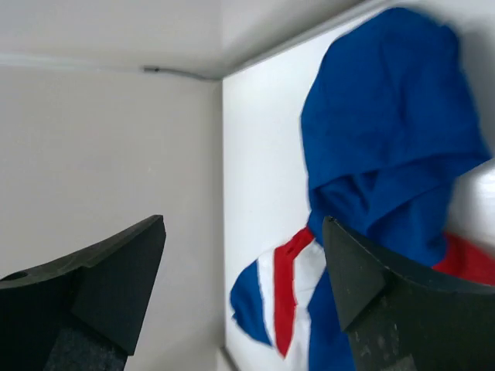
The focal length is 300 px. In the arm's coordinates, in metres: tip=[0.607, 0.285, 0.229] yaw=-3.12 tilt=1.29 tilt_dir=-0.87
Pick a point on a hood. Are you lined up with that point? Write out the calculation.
Hood: pixel (394, 116)
Where the gripper would land, going straight down: (481, 205)
Gap right in the image ≈ -0.043 m
Gap up in the image ≈ 0.072 m
Image right, in the arm's axes = (cos(yaw), sin(yaw)) = (cos(-3.12), sin(-3.12)) = (-1.000, -0.022)
Image up, in the arm's axes = (-sin(yaw), cos(yaw)) = (0.022, -1.000)
Move = gap right · image right + gap up · image up = -0.043 · (-1.000, -0.022) + 0.072 · (0.022, -1.000) = (0.045, -0.071) m
New position = tip + move = (0.607, 0.285) + (0.045, -0.071) = (0.652, 0.214) m
Distance to move = √(0.045² + (-0.071)²) = 0.084 m
Lined up (within 0.02 m)? 0.084 ≥ 0.02, so no
